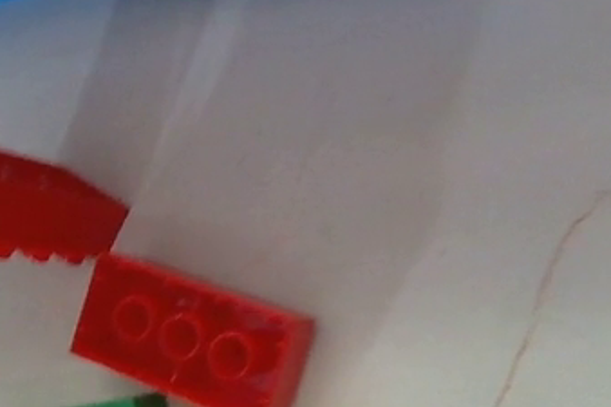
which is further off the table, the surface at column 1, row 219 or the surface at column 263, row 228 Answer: The surface at column 1, row 219
